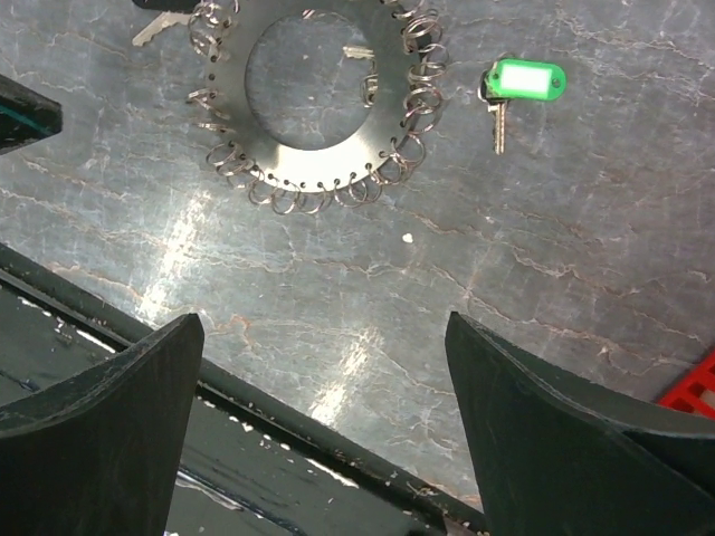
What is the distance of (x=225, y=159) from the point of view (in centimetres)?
32.1

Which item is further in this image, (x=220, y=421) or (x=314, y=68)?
(x=220, y=421)

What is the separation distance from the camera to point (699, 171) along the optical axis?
0.321 m

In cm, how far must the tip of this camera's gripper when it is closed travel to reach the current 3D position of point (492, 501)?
6.6

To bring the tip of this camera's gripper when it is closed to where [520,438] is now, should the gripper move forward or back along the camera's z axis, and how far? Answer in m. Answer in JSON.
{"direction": "back", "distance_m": 0.054}

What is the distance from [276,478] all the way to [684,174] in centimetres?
35.3

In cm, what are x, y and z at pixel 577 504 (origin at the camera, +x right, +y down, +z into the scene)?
(3.3, 3.6, 7.4)

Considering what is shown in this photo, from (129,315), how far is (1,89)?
0.218m

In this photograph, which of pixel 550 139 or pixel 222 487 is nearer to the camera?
pixel 550 139

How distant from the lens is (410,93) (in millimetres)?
300

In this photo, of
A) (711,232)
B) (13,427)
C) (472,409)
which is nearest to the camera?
(13,427)

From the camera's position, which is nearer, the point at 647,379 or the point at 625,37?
the point at 625,37

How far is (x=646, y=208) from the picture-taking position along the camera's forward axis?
32.5 centimetres

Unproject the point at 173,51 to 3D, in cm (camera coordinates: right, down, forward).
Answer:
(-12.1, -14.2, 30.9)

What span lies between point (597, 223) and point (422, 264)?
11.7cm

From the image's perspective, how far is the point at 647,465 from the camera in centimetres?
5.8

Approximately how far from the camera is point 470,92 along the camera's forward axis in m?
0.313

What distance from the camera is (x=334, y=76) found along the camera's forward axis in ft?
1.022

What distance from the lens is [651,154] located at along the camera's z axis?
1.047 feet

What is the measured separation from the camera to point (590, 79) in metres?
0.311

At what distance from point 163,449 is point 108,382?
0.097 ft

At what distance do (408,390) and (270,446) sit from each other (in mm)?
112

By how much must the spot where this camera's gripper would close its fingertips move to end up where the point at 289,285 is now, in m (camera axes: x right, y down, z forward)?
(-0.037, -0.006, 0.187)

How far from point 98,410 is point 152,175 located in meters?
0.277

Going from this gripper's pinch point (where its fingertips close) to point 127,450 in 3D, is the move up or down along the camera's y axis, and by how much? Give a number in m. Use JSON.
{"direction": "down", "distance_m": 0.018}

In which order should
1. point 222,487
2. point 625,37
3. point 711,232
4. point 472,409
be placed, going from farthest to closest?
point 222,487
point 711,232
point 625,37
point 472,409

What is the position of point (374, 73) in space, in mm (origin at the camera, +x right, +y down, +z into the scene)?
(11, -125, 308)
